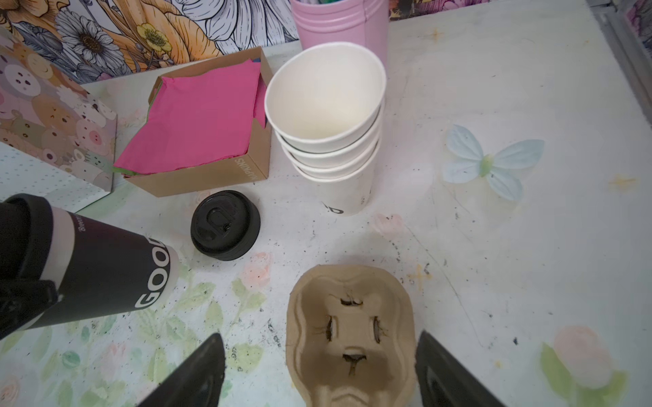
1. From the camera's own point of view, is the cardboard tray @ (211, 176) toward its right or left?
left
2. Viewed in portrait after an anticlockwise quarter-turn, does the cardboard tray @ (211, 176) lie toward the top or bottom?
bottom
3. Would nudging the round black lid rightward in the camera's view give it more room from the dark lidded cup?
yes
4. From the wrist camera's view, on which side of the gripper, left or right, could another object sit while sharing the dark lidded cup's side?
left
